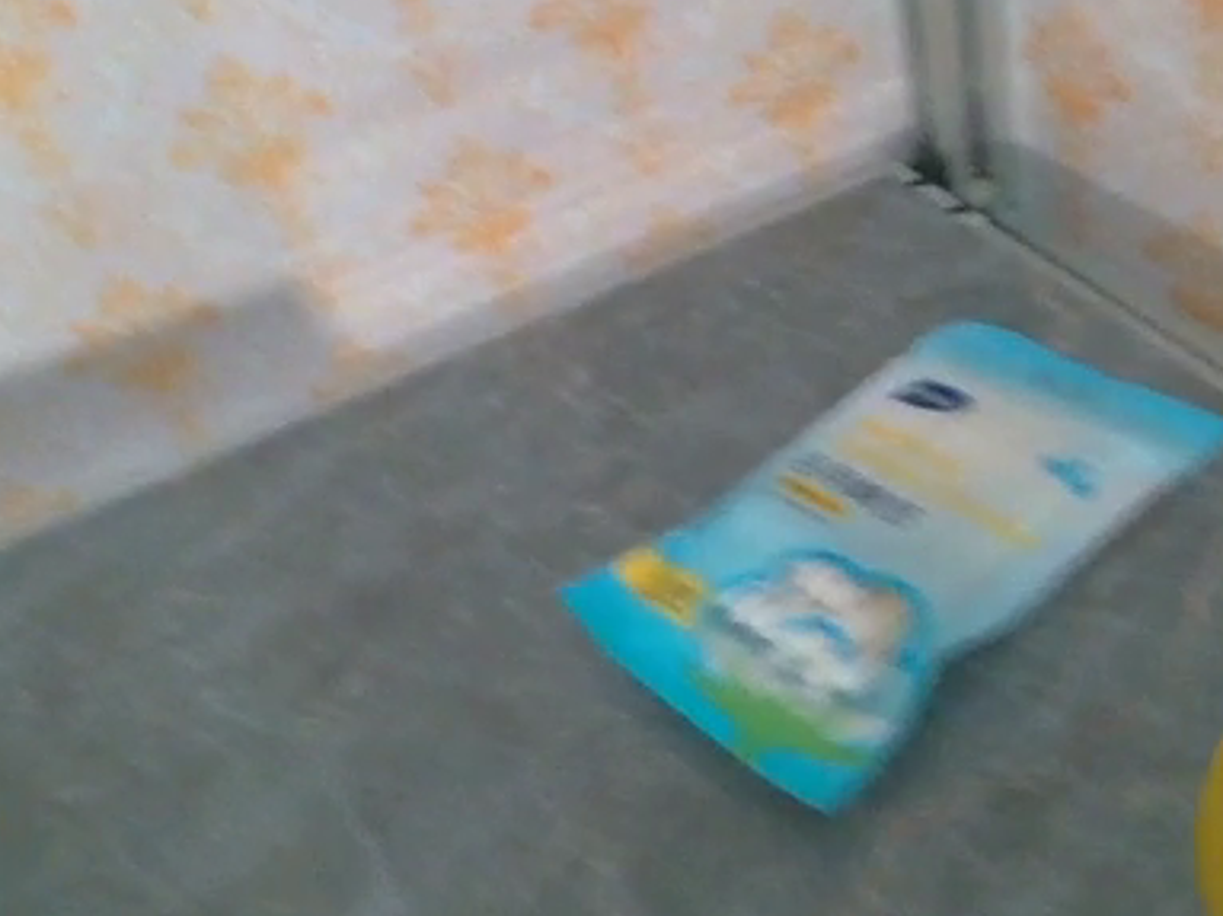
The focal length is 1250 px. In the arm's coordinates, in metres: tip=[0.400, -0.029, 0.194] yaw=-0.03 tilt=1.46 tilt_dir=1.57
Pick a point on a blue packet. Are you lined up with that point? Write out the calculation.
Blue packet: at (908, 560)
Going straight down, the gripper lands: below the image
Error right in the image ~ 0.048 m
Error up in the image ~ 0.181 m
Image right, in the arm's axes = (cos(yaw), sin(yaw)) = (cos(-0.03), sin(-0.03)) = (1.000, -0.030)
Image up, in the arm's axes = (-sin(yaw), cos(yaw)) = (0.030, 1.000)
Move = error right * image right + error up * image up = 0.048 * (1.000, -0.030) + 0.181 * (0.030, 1.000) = (0.053, 0.180) m
New position = tip + move = (0.400, -0.029) + (0.053, 0.180) = (0.453, 0.151) m
Length of the move = sqrt(0.053**2 + 0.180**2) = 0.188 m
Lined up (within 0.02 m)? 0.188 >= 0.02, so no
